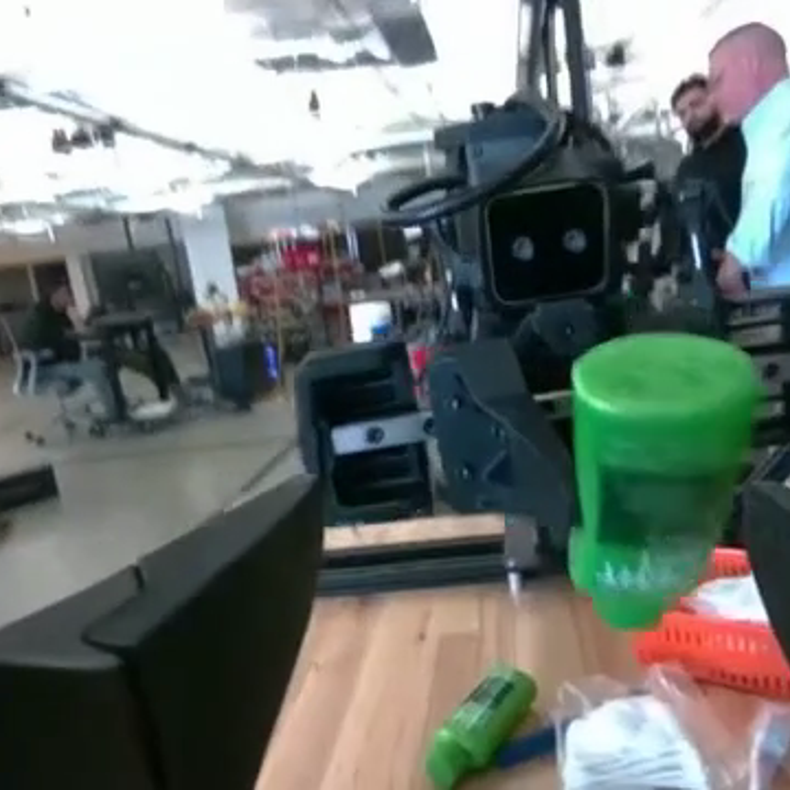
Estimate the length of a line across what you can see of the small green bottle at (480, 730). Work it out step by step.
Physical size ≈ 3.4 cm
Opposite edges: (458, 710), (499, 746)
Size in pixels = sqrt((499 - 458)^2 + (746 - 710)^2) = 55 px
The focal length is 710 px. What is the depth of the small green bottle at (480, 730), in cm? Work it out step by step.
Distance = focal length * physical size / size in pixels = 710 * 3.4 / 55 = 43.9 cm
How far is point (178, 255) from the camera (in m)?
4.79
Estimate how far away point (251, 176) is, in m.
4.80
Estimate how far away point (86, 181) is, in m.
4.58
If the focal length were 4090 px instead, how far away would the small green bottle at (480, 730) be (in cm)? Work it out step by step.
Distance = focal length * physical size / size in pixels = 4090 * 3.4 / 55 = 252.8 cm
